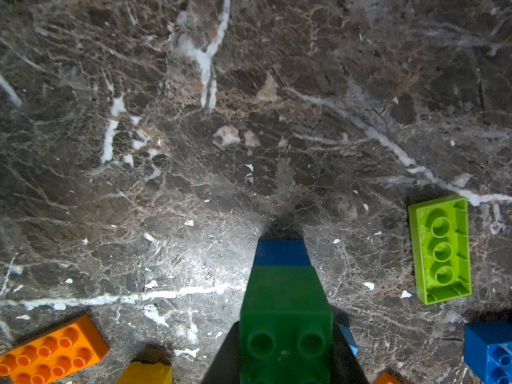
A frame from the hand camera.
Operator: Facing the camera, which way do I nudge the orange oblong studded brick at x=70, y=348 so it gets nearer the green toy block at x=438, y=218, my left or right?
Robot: Left.
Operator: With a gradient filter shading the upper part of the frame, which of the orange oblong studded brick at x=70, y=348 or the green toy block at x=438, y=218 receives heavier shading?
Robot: The green toy block.
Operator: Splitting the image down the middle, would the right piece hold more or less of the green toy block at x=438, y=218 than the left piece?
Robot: More.
